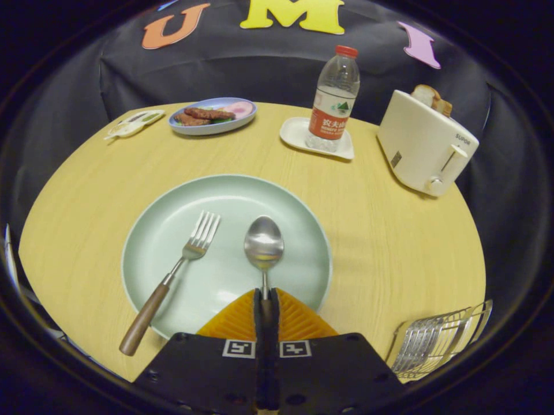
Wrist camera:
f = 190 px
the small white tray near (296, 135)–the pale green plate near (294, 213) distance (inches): 9
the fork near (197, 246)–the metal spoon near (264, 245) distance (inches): 3
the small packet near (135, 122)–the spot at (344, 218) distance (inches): 23
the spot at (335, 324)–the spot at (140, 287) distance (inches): 8
